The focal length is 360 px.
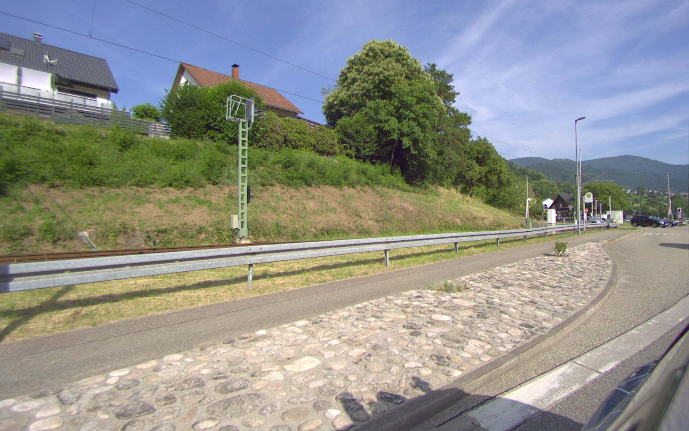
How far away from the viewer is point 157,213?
666 inches

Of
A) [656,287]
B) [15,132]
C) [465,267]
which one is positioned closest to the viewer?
[656,287]

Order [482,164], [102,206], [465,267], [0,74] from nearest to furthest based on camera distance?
[0,74] → [465,267] → [102,206] → [482,164]

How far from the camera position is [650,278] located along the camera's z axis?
827 centimetres

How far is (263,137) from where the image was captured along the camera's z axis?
1092 inches

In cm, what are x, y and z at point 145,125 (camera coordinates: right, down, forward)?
(-1291, -546, 2361)

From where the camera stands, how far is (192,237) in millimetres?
16786

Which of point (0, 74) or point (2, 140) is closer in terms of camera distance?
point (0, 74)

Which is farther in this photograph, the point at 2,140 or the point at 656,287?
the point at 2,140

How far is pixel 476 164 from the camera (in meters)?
45.7

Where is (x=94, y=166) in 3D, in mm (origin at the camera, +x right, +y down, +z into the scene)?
(-12533, -2225, 18222)

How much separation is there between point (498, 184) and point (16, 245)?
152 ft

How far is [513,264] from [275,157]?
66.7ft

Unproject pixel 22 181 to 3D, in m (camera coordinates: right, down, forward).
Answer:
(-13.72, -1.24, 15.40)

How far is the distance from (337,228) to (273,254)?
16004 mm

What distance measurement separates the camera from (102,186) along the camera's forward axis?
1736 centimetres

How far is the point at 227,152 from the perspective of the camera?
24.9 metres

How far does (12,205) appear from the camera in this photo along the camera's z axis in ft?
46.4

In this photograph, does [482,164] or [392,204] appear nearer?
[392,204]

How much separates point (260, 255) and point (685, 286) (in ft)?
28.5

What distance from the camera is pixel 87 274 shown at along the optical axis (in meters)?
4.53

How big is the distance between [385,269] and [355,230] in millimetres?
14811

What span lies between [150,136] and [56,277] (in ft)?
71.7
